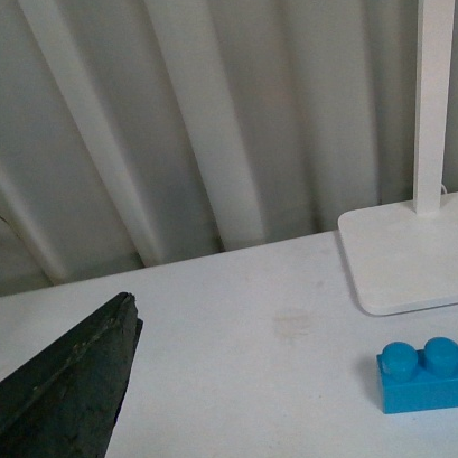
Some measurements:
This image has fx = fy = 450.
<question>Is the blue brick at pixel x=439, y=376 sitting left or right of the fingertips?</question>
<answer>right</answer>
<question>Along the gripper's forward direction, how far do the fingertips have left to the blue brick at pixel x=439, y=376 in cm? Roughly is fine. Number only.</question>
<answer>16</answer>
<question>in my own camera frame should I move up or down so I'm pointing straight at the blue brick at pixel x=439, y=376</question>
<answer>down</answer>
